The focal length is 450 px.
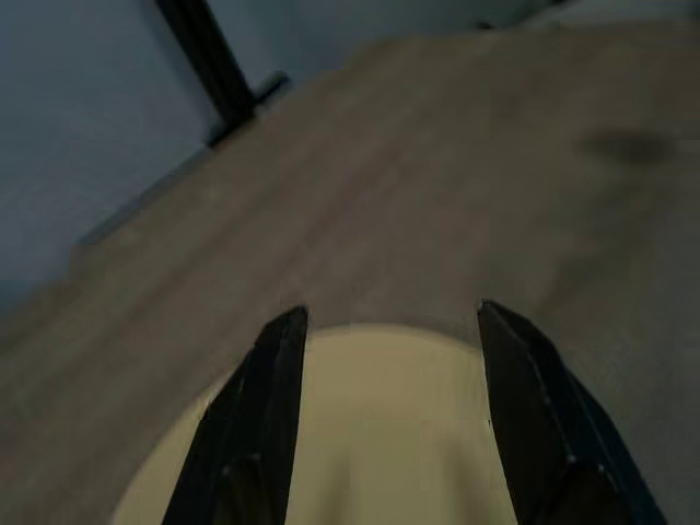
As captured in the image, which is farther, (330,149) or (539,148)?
(330,149)

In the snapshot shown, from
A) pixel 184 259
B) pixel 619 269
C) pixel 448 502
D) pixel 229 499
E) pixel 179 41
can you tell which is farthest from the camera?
pixel 179 41

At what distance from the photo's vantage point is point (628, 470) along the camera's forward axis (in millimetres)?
64

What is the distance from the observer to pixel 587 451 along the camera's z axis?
2.58 inches

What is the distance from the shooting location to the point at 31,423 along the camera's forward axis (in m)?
0.27

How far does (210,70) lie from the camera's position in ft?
2.64

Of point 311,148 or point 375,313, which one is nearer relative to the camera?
point 375,313

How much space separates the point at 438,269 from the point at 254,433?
198 mm

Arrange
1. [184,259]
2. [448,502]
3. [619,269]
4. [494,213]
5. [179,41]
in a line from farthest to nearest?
[179,41] > [184,259] > [494,213] > [619,269] > [448,502]

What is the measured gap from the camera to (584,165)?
279 mm

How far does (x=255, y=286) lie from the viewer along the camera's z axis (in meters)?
0.30

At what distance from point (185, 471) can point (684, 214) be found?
26.2 centimetres

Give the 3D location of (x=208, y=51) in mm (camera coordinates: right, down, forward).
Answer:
(-257, -368, 779)

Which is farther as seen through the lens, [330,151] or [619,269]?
[330,151]

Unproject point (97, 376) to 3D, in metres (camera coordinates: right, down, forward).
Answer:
(-0.162, 0.073, 0.281)

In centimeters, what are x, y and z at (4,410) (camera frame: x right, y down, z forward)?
(-22.3, 9.5, 28.4)

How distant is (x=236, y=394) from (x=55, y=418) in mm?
258

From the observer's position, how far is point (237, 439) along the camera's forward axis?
6.8 centimetres

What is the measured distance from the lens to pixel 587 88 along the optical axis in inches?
13.42

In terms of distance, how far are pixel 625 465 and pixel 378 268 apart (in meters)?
0.21

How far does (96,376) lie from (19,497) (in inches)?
2.79

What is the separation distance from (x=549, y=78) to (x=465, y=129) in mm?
90

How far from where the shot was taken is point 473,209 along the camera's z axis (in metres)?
0.28
